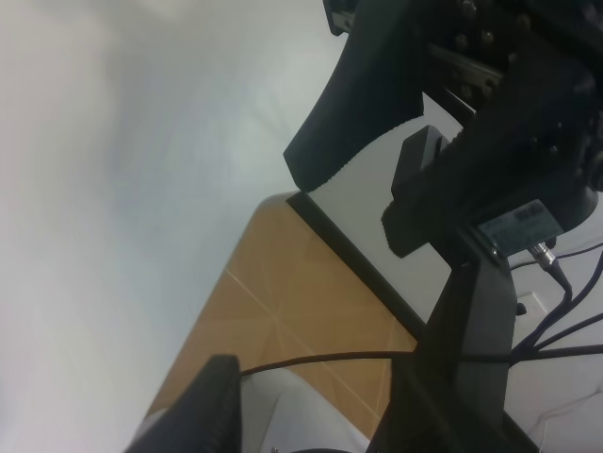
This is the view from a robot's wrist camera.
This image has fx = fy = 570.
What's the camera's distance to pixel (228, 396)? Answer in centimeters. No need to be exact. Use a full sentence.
The camera is separated from pixel (228, 396) by 10 cm.

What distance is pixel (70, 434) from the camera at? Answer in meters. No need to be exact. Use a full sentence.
The depth of pixel (70, 434) is 0.21 m.

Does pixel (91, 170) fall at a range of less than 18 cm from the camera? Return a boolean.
false

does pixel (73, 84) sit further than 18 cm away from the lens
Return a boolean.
true

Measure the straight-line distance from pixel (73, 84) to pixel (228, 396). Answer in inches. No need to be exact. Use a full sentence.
As the crow flies, pixel (73, 84) to pixel (228, 396) is 8 in.

